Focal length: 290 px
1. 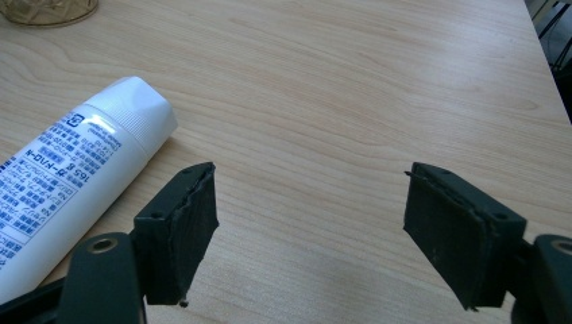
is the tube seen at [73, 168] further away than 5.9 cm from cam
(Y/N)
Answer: Y
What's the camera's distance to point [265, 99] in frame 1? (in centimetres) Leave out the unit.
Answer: 19.7
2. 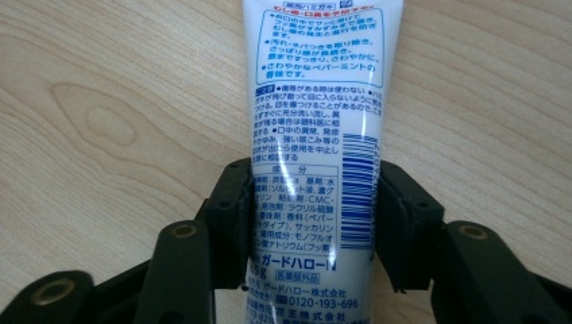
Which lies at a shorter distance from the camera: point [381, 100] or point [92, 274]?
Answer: point [381, 100]
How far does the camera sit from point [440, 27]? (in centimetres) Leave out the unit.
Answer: 11.2
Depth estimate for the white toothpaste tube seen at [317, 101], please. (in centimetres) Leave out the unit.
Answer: 7.7
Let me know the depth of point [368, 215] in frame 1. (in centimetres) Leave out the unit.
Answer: 15.0
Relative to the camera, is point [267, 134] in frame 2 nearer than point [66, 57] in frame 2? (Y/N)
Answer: Y
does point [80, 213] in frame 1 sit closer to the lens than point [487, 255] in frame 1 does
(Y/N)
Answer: N
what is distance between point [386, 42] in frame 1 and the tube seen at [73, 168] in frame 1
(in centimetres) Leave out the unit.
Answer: 24.7
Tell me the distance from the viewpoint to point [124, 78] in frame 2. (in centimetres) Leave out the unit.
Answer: 12.2
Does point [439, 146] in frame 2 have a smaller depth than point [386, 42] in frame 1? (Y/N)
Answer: Y
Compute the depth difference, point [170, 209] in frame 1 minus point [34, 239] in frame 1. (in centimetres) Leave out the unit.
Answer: -3.9
